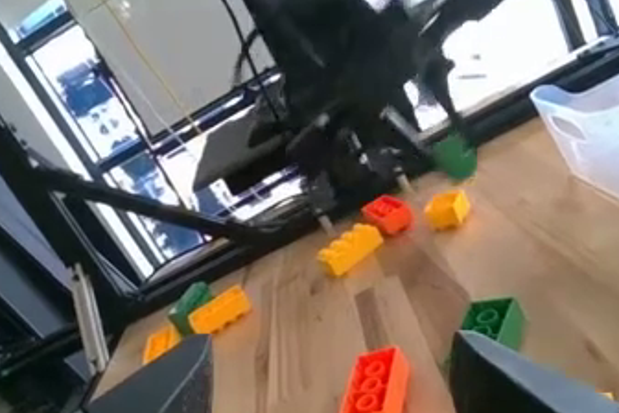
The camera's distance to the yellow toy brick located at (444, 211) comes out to 57.3 cm.
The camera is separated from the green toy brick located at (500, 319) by 38.6 cm.
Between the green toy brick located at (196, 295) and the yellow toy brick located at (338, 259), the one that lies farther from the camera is the green toy brick.
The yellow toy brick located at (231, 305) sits 64.5 cm from the camera.
